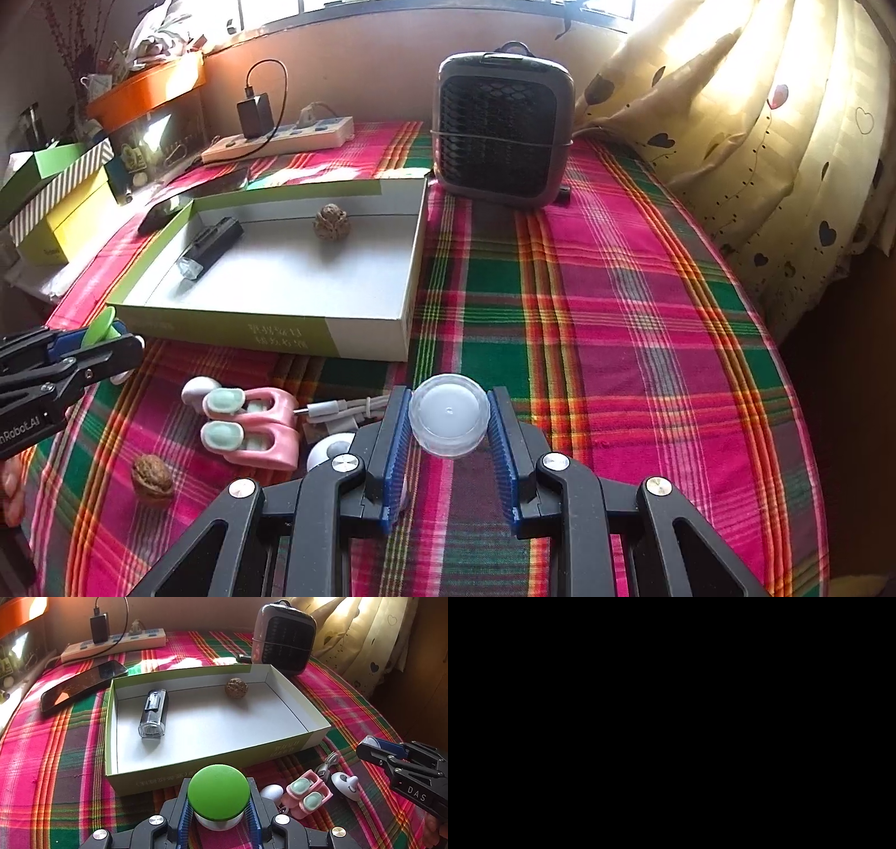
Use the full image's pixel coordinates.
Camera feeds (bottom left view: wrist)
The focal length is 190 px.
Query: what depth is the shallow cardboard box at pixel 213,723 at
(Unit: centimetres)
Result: 22.6 cm
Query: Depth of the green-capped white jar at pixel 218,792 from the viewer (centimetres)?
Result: 9.6 cm
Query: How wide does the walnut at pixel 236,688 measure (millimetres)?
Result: 29 mm
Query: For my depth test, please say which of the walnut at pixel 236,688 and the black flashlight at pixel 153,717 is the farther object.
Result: the walnut
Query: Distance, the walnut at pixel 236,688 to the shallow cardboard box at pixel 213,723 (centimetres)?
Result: 6.1 cm
